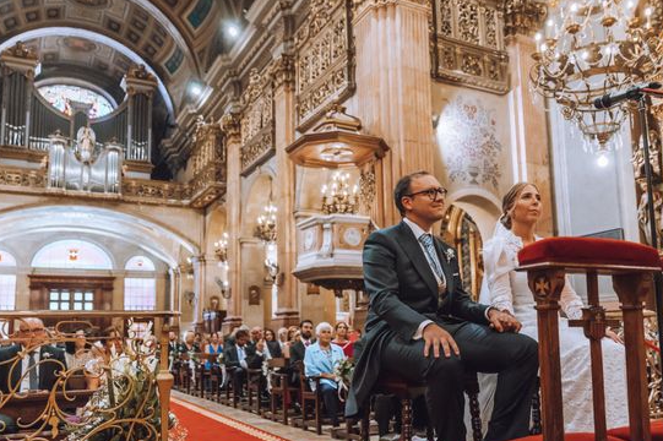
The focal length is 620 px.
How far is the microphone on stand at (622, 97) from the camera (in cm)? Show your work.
Edges: (593, 104), (661, 85)
Actual size ≈ 27.2 cm
Apparent size = sqrt((661 - 593)^2 + (104 - 85)^2) = 71 px
Distance from the camera = focal length * actual size / apparent size = 620 * 27.2 / 71 = 237.5 cm
